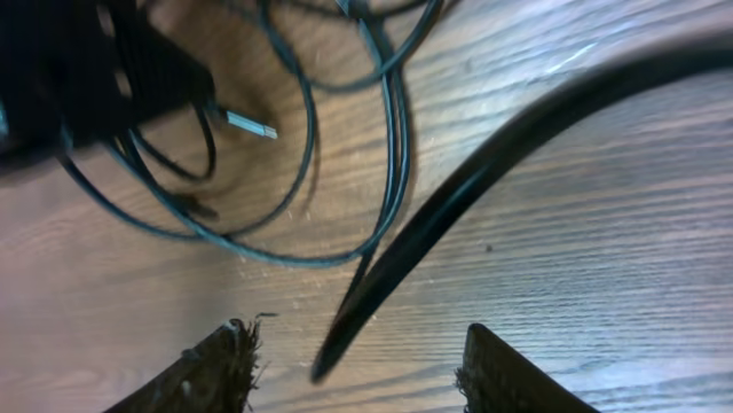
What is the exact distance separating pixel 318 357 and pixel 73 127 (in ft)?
0.613

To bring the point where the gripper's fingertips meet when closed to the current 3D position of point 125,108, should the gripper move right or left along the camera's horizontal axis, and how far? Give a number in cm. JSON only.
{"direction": "left", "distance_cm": 7.9}

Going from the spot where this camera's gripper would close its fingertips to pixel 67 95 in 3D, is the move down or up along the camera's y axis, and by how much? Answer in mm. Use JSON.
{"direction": "up", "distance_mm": 65}

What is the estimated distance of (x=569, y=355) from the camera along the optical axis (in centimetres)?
17.1

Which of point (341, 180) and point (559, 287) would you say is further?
point (341, 180)

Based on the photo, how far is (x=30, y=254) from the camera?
1.251 feet

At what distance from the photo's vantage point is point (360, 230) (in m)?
0.206

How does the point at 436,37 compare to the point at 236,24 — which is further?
the point at 236,24

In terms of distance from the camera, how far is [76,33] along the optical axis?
4.35 inches

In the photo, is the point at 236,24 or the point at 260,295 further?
the point at 260,295

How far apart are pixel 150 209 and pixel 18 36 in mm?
203

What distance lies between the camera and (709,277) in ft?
0.468

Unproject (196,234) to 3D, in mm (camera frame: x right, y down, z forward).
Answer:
(-119, 22, 264)

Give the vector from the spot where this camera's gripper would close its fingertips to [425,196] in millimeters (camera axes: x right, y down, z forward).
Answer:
(31, -39, 91)

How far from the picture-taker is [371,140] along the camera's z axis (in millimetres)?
193

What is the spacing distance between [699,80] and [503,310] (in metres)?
0.119

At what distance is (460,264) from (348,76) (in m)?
0.111

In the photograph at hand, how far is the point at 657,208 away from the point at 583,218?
2.6 cm

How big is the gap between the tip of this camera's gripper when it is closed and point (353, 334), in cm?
13.4

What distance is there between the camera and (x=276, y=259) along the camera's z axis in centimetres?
23.7

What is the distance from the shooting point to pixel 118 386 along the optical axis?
0.357 metres

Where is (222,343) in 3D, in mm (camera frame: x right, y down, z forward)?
(-30, 29, 78)

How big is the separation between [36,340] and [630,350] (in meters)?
0.557

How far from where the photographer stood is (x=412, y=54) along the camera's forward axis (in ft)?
0.574

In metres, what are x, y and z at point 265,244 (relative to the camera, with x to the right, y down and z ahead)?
(-0.063, 0.026, 0.238)

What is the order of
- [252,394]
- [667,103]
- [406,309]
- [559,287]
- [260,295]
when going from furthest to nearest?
[252,394]
[260,295]
[406,309]
[559,287]
[667,103]

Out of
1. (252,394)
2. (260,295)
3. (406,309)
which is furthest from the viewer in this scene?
(252,394)
